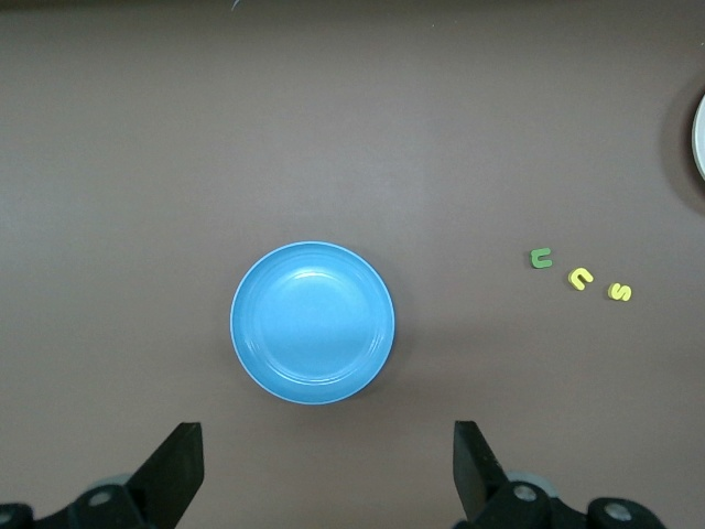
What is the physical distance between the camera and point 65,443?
54.8 cm

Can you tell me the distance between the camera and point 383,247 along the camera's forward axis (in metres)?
0.532

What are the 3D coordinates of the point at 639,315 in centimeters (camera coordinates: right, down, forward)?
(35.6, 5.8, 53.1)

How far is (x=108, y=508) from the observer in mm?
99

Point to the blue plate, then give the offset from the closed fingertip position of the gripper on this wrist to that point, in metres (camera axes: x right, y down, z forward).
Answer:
[313,323], offset (-0.042, 0.005, 0.365)

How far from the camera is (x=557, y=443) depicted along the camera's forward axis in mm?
538

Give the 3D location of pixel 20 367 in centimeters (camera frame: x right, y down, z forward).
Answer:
(-43.2, 12.6, 54.5)

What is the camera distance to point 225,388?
54.2 centimetres

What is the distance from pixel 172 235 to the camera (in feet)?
1.756

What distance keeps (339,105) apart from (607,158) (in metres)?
0.337

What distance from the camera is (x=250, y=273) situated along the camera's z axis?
1.678 feet

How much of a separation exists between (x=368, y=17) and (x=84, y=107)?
372mm

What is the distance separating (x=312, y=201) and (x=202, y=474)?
412 millimetres

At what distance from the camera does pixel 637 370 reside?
53.3 cm

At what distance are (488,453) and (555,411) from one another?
0.479 meters
